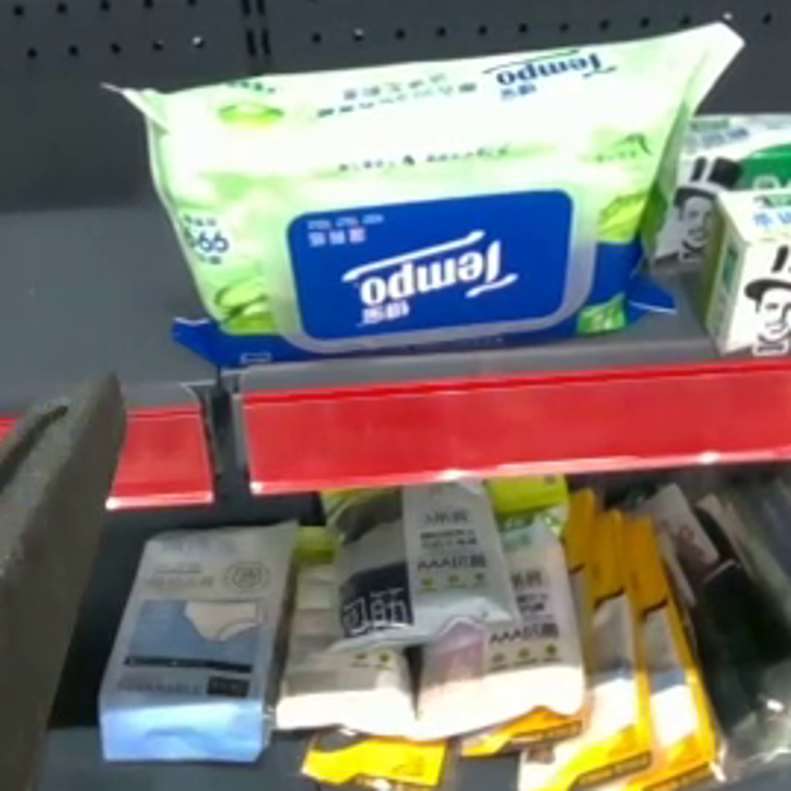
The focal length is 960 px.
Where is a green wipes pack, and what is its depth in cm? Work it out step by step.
Pixel: (419, 201)
Edge pixels: (176, 233), (673, 176)
Span in pixels = sqrt((673 - 176)**2 + (233 - 176)**2) = 500 px
True span ~ 17.6 cm
Depth = focal length * true span / span in pixels = 960 * 17.6 / 500 = 33.8 cm
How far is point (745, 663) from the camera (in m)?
0.815
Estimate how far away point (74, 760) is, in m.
0.721
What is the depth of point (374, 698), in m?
0.743
